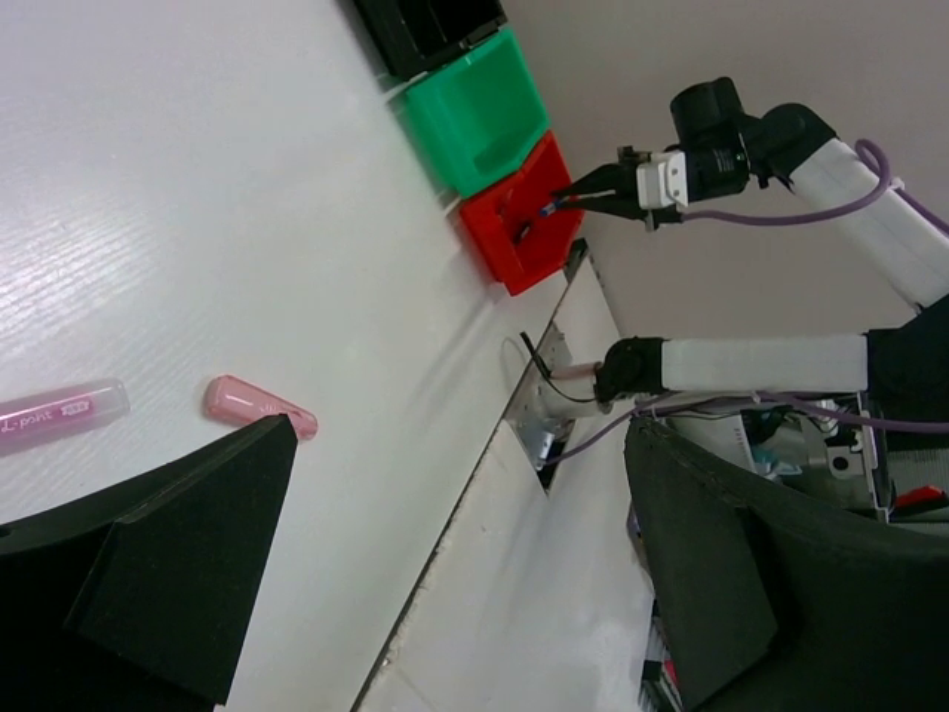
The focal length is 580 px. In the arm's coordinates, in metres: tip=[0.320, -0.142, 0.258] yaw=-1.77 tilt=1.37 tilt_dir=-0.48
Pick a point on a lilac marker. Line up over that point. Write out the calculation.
Lilac marker: pixel (40, 419)
Where the gripper would land: (66, 501)
Offset right in the picture ~ -0.023 m
Offset up in the picture ~ 0.037 m
Picture right, in the arm's axes = (cos(yaw), sin(yaw)) = (cos(-1.77), sin(-1.77)) = (-0.198, -0.980)
Picture up, in the arm's axes = (-sin(yaw), cos(yaw)) = (0.980, -0.198)
Move = offset right * picture right + offset up * picture up = -0.023 * (-0.198, -0.980) + 0.037 * (0.980, -0.198) = (0.041, 0.015) m
Target = tip + move = (0.320, -0.142) + (0.041, 0.015) = (0.361, -0.127) m
Length of the move = sqrt(0.041**2 + 0.015**2) = 0.044 m
Lined up to begin with (within 0.02 m)? 0.044 >= 0.02, so no
